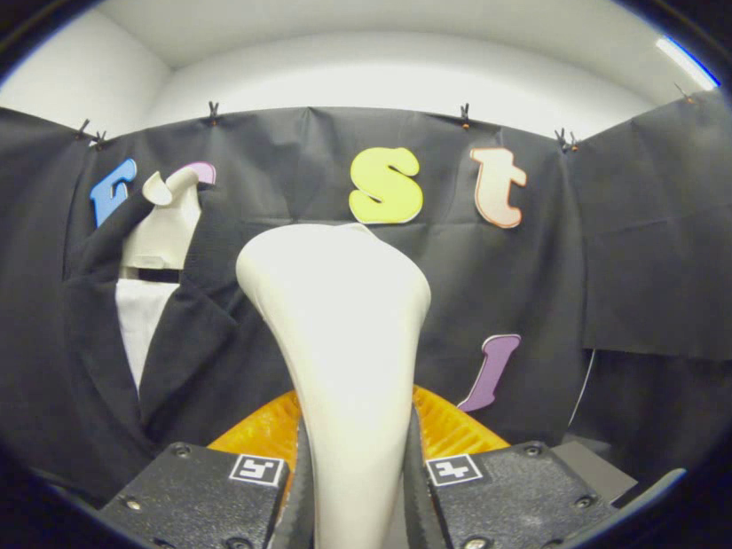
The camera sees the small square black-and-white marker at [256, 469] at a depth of 5.8cm.
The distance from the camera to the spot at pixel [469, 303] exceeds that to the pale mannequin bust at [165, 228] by 44.6cm.
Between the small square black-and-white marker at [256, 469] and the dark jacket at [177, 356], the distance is 23.0cm.
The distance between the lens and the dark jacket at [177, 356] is 22.8cm.
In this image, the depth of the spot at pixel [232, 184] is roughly 66.4cm.
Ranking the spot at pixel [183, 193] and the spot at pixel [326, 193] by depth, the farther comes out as the spot at pixel [326, 193].
